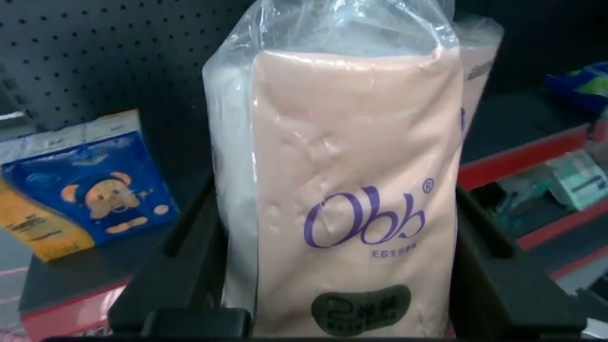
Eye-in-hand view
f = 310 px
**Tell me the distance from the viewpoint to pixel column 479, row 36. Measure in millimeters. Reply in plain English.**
Pixel column 479, row 36 sits 339 mm from the camera.

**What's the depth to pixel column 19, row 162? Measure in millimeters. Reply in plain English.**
The distance between the lens and pixel column 19, row 162 is 273 mm.

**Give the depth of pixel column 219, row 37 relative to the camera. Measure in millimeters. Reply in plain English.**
The camera sees pixel column 219, row 37 at a depth of 518 mm.

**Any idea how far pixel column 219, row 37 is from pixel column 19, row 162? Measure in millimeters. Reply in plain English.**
The segment joining pixel column 219, row 37 and pixel column 19, row 162 has a length of 349 mm.

